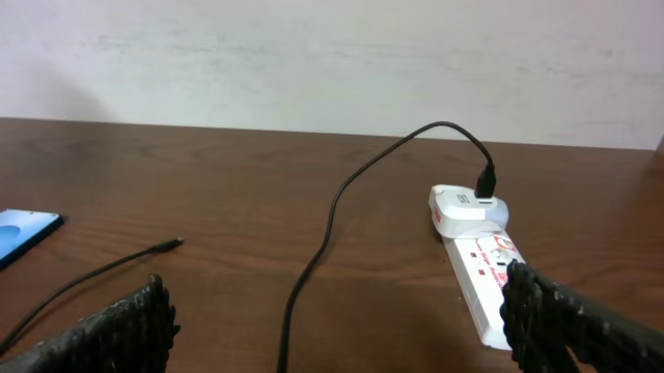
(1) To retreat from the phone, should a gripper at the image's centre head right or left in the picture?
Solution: Right.
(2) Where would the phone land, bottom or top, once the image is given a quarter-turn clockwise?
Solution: Top.
